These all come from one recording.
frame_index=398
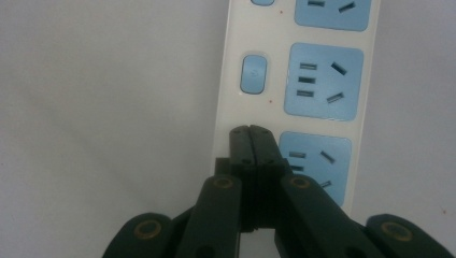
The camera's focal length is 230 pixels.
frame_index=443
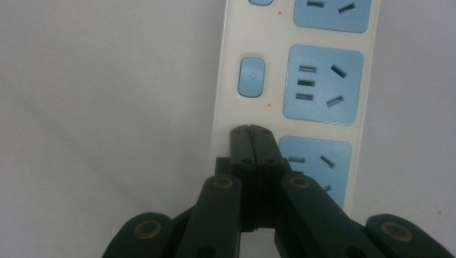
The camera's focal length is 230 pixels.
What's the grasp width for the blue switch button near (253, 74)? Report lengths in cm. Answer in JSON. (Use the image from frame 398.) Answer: {"value_cm": 1.1}
